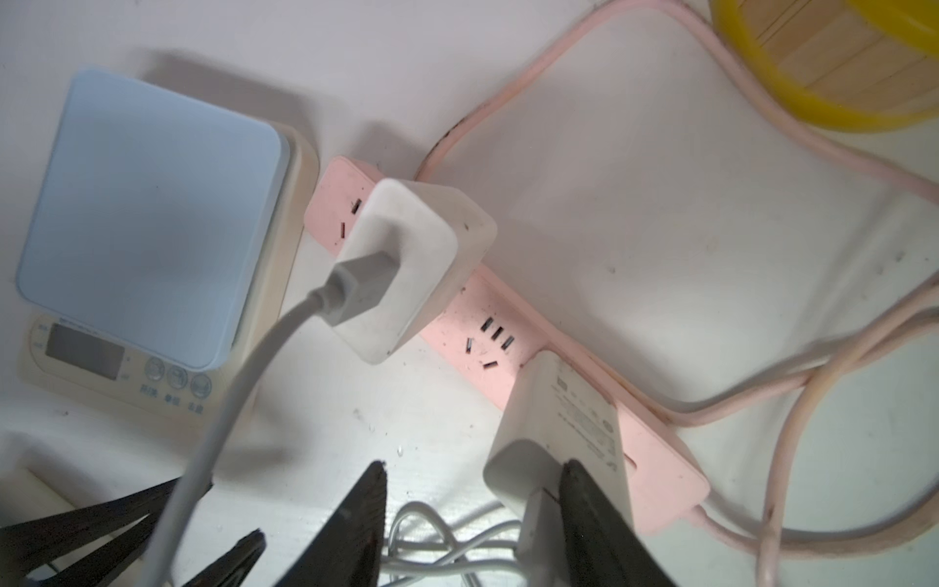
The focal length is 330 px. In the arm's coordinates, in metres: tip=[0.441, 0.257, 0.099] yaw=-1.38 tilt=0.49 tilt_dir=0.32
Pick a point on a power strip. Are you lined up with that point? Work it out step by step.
Power strip: pixel (490, 331)
Where the gripper would land: (473, 477)
Gap right in the picture ≈ 0.004 m
Gap up in the picture ≈ 0.035 m
Picture right, in the arm's axes = (cos(yaw), sin(yaw)) = (cos(-1.38), sin(-1.38)) = (0.190, -0.982)
Picture up, in the arm's axes = (-sin(yaw), cos(yaw)) = (0.982, 0.190)
Move = gap right × picture right + gap up × picture up = 0.004 × (0.190, -0.982) + 0.035 × (0.982, 0.190) = (0.035, 0.003) m
Goal = tip + move = (0.441, 0.257) + (0.035, 0.003) = (0.476, 0.260) m
Length of the move = √(0.035² + 0.003²) = 0.035 m
Lined up (within 0.02 m)? 0.035 ≥ 0.02, so no
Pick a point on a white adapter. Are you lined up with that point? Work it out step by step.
White adapter: pixel (559, 424)
Where the gripper would land: (473, 477)
Gap right in the picture ≈ 0.027 m
Gap up in the picture ≈ 0.011 m
Picture right, in the arm's axes = (cos(yaw), sin(yaw)) = (cos(-1.38), sin(-1.38)) = (0.190, -0.982)
Picture up, in the arm's axes = (-sin(yaw), cos(yaw)) = (0.982, 0.190)
Move = gap right × picture right + gap up × picture up = 0.027 × (0.190, -0.982) + 0.011 × (0.982, 0.190) = (0.016, -0.024) m
Goal = tip + move = (0.441, 0.257) + (0.016, -0.024) = (0.457, 0.233) m
Length of the move = √(0.016² + (-0.024)²) = 0.029 m
Lined up (within 0.02 m)? 0.029 ≥ 0.02, so no
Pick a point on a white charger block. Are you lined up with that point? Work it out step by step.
White charger block: pixel (422, 223)
Where the gripper would land: (473, 477)
Gap right in the picture ≈ -0.016 m
Gap up in the picture ≈ 0.069 m
Picture right, in the arm's axes = (cos(yaw), sin(yaw)) = (cos(-1.38), sin(-1.38)) = (0.190, -0.982)
Picture up, in the arm's axes = (-sin(yaw), cos(yaw)) = (0.982, 0.190)
Move = gap right × picture right + gap up × picture up = -0.016 × (0.190, -0.982) + 0.069 × (0.982, 0.190) = (0.065, 0.029) m
Goal = tip + move = (0.441, 0.257) + (0.065, 0.029) = (0.506, 0.286) m
Length of the move = √(0.065² + 0.029²) = 0.071 m
Lined up (within 0.02 m)? 0.071 ≥ 0.02, so no
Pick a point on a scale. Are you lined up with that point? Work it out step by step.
Scale: pixel (138, 343)
Where the gripper would land: (473, 477)
Gap right in the picture ≈ -0.171 m
Gap up in the picture ≈ 0.027 m
Picture right, in the arm's axes = (cos(yaw), sin(yaw)) = (cos(-1.38), sin(-1.38)) = (0.190, -0.982)
Picture up, in the arm's axes = (-sin(yaw), cos(yaw)) = (0.982, 0.190)
Move = gap right × picture right + gap up × picture up = -0.171 × (0.190, -0.982) + 0.027 × (0.982, 0.190) = (-0.006, 0.173) m
Goal = tip + move = (0.441, 0.257) + (-0.006, 0.173) = (0.435, 0.430) m
Length of the move = √((-0.006)² + 0.173²) = 0.173 m
Lined up (within 0.02 m)? 0.173 ≥ 0.02, so no
